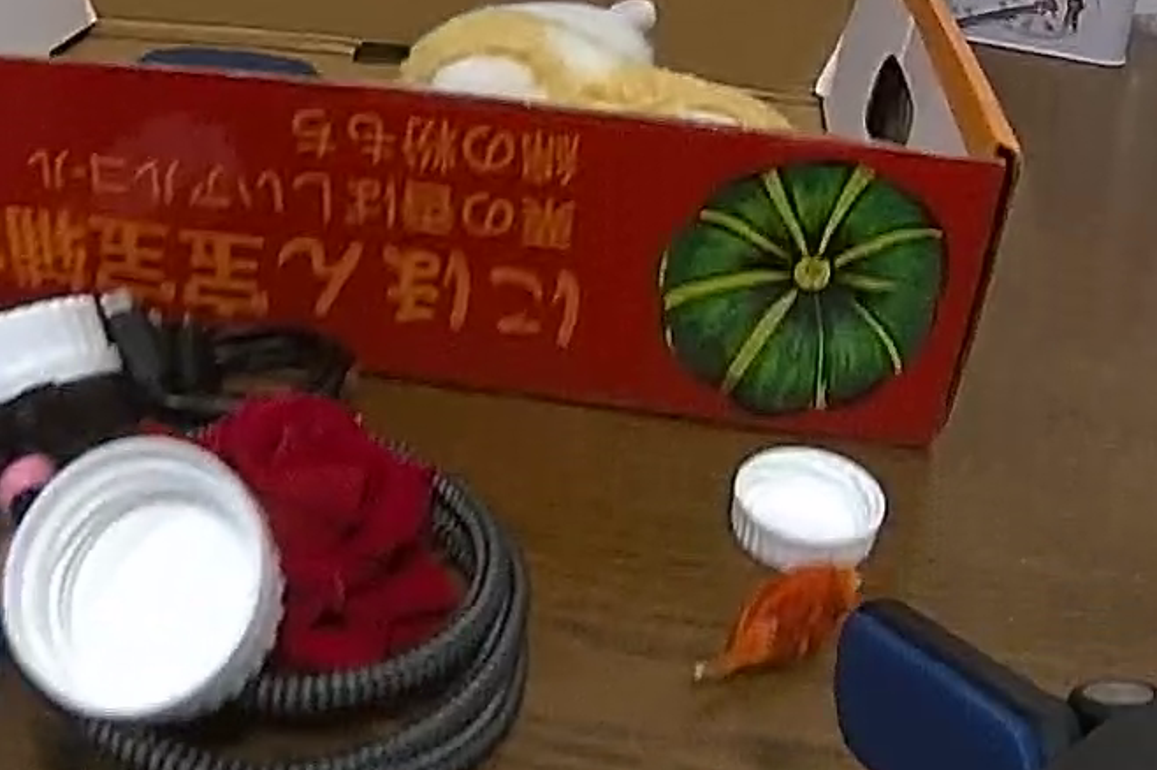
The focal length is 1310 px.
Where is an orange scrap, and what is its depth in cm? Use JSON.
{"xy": [786, 619], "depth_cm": 21.4}
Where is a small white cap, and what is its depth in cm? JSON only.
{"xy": [807, 505], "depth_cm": 24.0}
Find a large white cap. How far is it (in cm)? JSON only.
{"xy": [145, 581], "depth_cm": 18.2}
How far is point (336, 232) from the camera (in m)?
0.276
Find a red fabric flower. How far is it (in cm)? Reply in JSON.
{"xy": [338, 528], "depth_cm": 20.7}
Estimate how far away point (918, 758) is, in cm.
11.3
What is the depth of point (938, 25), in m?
0.321
